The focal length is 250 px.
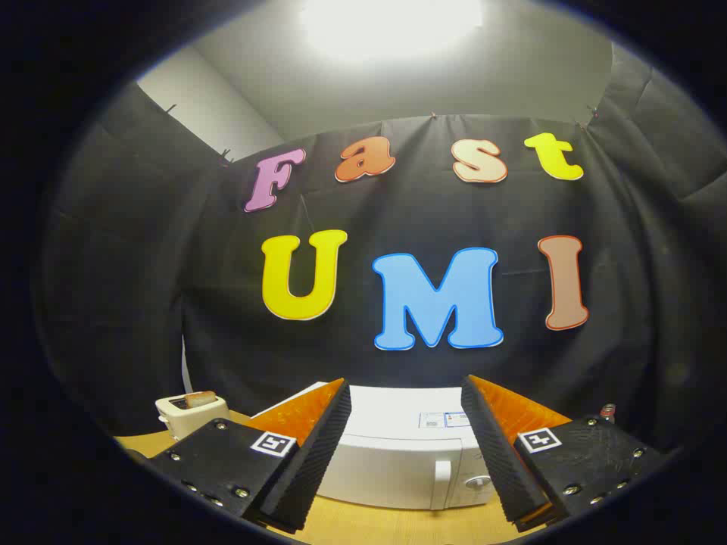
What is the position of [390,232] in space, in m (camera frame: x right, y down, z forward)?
(0.072, -0.128, 0.671)

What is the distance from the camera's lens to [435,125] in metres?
0.766

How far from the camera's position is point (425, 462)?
226mm

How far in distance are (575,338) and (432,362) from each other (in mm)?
393

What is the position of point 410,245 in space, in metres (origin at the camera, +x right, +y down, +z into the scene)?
(0.121, -0.082, 0.641)

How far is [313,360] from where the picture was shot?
646 mm

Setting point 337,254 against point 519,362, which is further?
point 337,254

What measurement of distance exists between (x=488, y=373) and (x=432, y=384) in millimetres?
145

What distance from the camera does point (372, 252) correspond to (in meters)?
0.669

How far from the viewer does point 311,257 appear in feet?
2.370

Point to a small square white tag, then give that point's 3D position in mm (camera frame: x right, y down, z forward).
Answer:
(273, 444), at (-38, 71, 65)

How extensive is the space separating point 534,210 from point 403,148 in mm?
494

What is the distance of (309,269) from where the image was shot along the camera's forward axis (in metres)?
0.714

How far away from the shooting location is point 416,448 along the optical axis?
237 millimetres

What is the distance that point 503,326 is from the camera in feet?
1.685

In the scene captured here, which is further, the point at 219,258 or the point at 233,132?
the point at 233,132

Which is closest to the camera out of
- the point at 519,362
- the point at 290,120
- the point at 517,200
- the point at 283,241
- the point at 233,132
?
the point at 519,362

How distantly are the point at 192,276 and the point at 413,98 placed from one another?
2.055m
